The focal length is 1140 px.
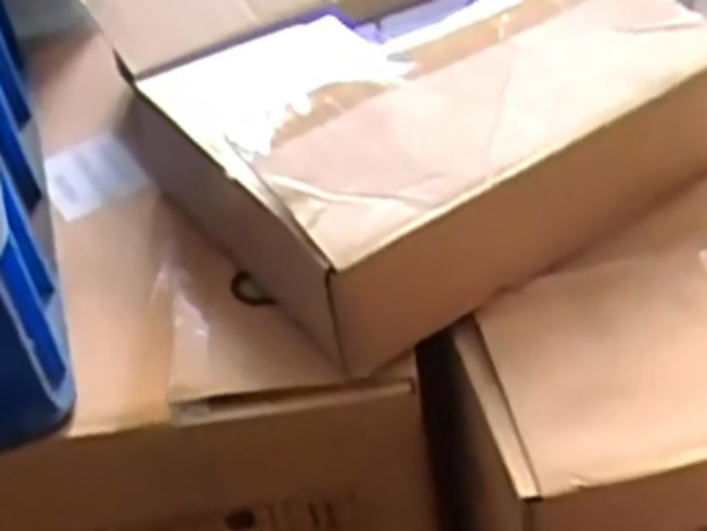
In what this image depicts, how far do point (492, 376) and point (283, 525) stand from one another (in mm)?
169

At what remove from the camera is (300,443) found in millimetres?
625

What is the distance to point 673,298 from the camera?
2.062ft

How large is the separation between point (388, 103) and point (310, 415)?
17.3cm

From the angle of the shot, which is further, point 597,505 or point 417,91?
point 417,91

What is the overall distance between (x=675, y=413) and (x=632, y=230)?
128mm

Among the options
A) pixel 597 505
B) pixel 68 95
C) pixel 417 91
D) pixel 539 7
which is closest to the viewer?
pixel 597 505

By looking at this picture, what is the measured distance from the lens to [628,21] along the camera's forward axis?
0.645 meters

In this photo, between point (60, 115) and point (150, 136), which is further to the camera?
point (60, 115)

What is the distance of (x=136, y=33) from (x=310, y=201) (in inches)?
8.48

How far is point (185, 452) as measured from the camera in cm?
62.2

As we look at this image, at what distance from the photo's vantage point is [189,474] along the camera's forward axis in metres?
0.635

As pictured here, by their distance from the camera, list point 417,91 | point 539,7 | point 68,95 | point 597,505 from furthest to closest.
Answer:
point 68,95
point 539,7
point 417,91
point 597,505

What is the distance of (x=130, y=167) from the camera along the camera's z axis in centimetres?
74.9

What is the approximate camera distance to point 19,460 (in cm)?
61.3

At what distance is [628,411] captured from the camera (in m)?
0.582

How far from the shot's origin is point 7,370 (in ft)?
1.884

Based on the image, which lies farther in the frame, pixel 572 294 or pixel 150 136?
pixel 150 136

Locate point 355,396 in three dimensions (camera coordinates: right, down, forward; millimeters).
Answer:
(1, 69, 602)

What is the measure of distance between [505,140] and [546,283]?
0.280 feet

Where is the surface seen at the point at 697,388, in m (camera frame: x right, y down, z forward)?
(0.177, 0.063, 0.582)

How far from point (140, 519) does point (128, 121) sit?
243 millimetres

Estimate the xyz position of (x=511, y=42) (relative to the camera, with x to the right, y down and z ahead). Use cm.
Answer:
(9.1, -12.9, 65.7)
